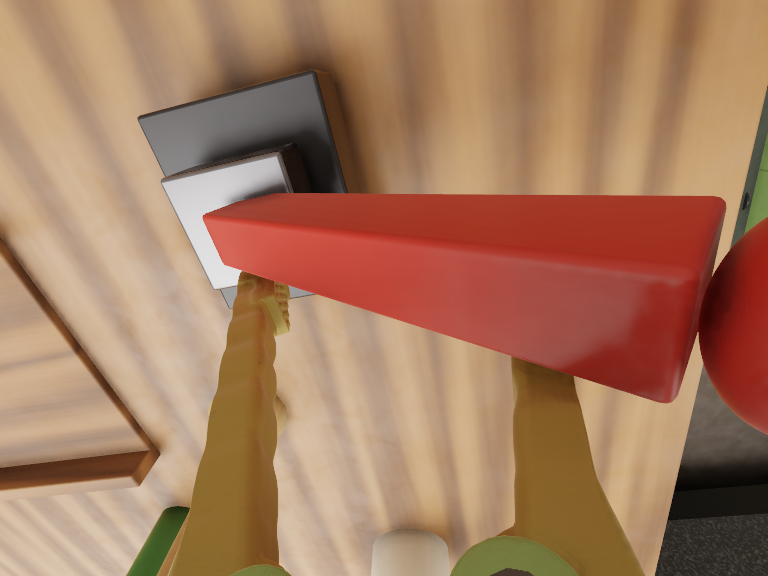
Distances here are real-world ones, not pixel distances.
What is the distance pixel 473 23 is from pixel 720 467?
191.7cm

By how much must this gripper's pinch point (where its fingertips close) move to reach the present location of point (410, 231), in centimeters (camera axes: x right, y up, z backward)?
(0.5, -0.4, 9.3)

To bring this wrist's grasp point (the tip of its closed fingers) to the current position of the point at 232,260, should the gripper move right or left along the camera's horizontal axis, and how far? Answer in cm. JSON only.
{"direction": "left", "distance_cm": 6.3}

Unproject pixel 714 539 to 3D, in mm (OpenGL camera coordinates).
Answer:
(1027, -782, -1148)

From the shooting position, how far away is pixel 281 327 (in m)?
0.145

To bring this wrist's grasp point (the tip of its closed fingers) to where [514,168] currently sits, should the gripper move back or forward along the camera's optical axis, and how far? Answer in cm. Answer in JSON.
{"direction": "forward", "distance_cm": 4.8}

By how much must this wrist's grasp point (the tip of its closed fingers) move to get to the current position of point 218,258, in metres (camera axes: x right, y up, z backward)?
(-0.079, -0.002, -0.002)

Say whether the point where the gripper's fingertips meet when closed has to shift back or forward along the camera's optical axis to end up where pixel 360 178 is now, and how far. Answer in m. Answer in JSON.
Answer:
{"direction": "forward", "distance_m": 0.055}

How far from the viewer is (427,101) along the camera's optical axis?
0.675ft

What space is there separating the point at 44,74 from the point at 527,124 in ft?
0.899

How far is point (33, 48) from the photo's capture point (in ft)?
0.664

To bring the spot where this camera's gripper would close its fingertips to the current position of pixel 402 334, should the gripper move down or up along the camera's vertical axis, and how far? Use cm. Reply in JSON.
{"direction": "down", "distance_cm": 5.1}

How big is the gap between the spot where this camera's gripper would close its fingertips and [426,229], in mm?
95

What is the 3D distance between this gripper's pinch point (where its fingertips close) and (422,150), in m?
0.082

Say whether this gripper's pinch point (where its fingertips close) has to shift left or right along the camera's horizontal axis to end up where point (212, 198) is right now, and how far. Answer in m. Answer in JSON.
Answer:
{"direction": "left", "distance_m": 0.076}

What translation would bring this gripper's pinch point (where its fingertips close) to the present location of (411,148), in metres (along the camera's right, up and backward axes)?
(0.015, 0.066, -0.045)

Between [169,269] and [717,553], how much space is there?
165.6 centimetres

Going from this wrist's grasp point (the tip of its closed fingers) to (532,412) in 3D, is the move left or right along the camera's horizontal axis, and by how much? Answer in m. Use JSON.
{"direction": "right", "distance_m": 0.027}

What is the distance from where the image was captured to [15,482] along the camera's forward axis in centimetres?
34.9

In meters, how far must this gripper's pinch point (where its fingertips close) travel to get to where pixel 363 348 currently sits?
0.134
